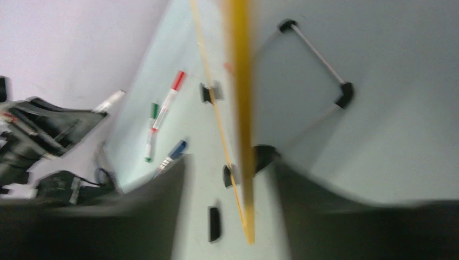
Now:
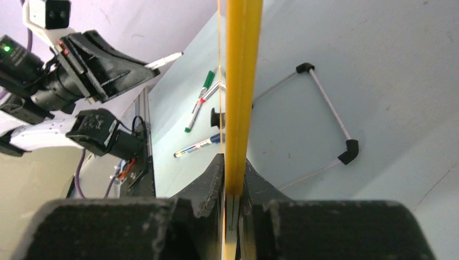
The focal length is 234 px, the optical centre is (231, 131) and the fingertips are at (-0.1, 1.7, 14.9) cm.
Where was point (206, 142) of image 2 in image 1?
[168, 161]
